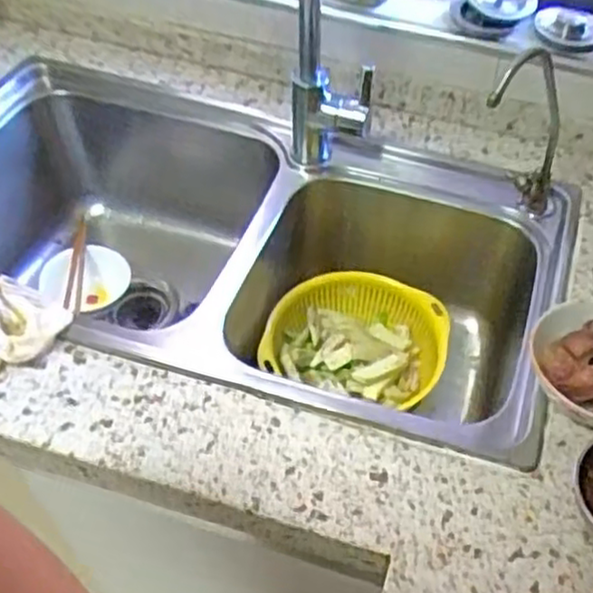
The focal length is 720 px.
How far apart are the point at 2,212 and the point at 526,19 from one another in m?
0.703

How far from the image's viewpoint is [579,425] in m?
0.632

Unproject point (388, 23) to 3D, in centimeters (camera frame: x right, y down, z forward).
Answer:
(11.5, -32.9, 88.3)

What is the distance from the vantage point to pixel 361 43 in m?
0.888

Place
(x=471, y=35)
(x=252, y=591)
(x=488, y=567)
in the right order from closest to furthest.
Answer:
(x=488, y=567)
(x=252, y=591)
(x=471, y=35)

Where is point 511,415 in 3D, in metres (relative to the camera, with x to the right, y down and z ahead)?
(0.200, 0.110, 0.639)

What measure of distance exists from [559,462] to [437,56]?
52.8cm

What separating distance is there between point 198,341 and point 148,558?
10.38 inches

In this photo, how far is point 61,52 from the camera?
3.399 feet

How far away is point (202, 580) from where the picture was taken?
0.794 metres

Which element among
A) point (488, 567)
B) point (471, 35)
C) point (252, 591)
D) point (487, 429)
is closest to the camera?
point (488, 567)

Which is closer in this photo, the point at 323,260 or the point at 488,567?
the point at 488,567

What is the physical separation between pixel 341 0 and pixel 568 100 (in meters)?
0.309

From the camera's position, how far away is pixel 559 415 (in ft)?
2.097

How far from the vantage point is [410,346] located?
88.6 centimetres

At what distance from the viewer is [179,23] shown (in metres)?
0.979

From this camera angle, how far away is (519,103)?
2.901 ft

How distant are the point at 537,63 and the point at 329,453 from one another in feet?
1.763

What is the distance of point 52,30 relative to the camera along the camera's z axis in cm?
104.2

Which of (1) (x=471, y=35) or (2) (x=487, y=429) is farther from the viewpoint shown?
(1) (x=471, y=35)

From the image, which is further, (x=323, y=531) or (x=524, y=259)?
(x=524, y=259)

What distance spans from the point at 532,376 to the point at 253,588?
0.390 m

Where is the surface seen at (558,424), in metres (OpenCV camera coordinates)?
(0.244, 0.119, 0.639)
